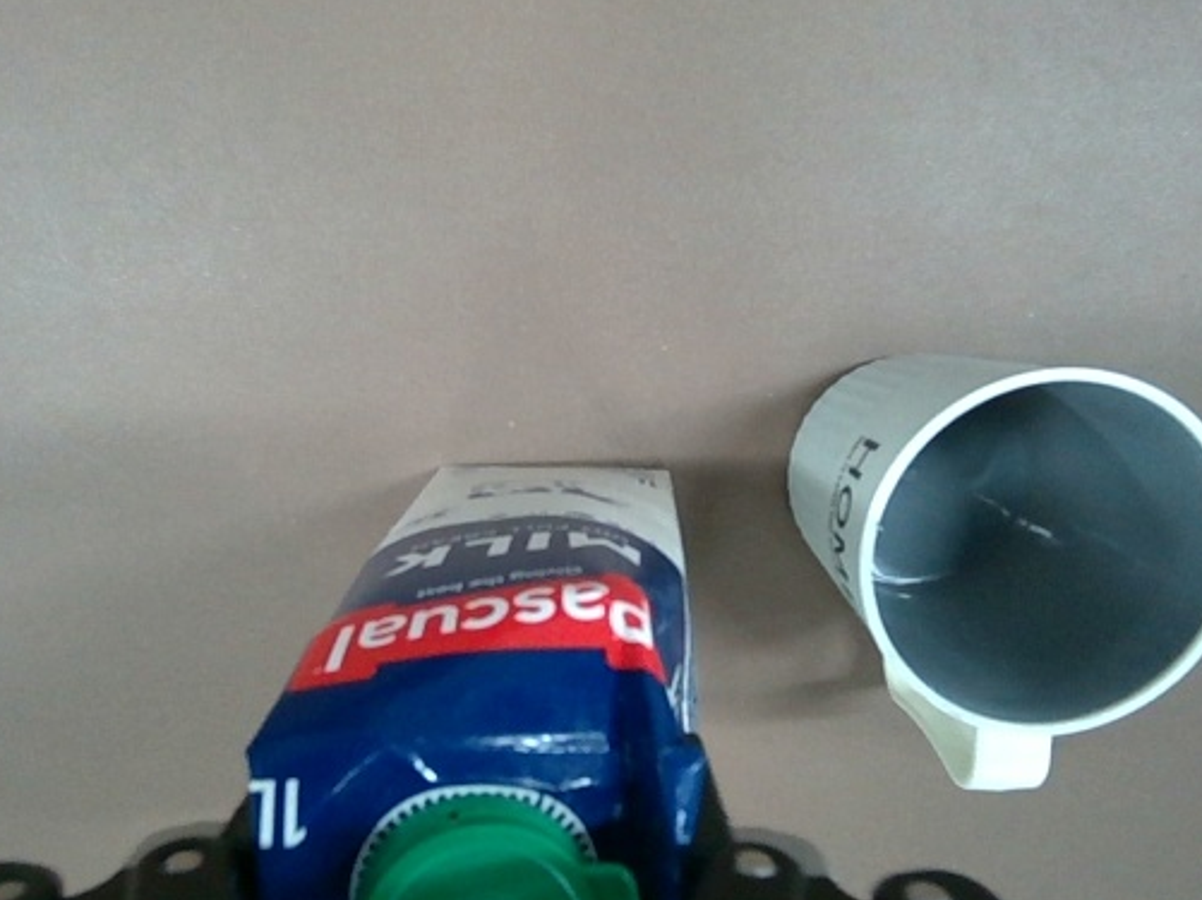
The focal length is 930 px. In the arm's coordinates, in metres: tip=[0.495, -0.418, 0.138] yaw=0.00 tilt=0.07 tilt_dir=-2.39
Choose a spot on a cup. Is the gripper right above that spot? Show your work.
Cup: at (1030, 529)
Spot straight below the gripper: (491, 813)
Gap right in the picture ≈ 0.146 m
Gap up in the picture ≈ 0.024 m
Picture right, in the arm's axes = (cos(yaw), sin(yaw)) = (cos(0.00), sin(0.00)) = (1.000, 0.000)
Picture up, in the arm's axes = (-sin(yaw), cos(yaw)) = (0.000, 1.000)
Move = gap right * picture right + gap up * picture up = 0.146 * (1.000, 0.000) + 0.024 * (0.000, 1.000) = (0.146, 0.024) m
Goal = tip + move = (0.495, -0.418) + (0.146, 0.024) = (0.641, -0.394) m
Distance to move = sqrt(0.146^2 + 0.024^2) = 0.148 m
Lined up (within 0.02 m)? 0.148 >= 0.02, so no
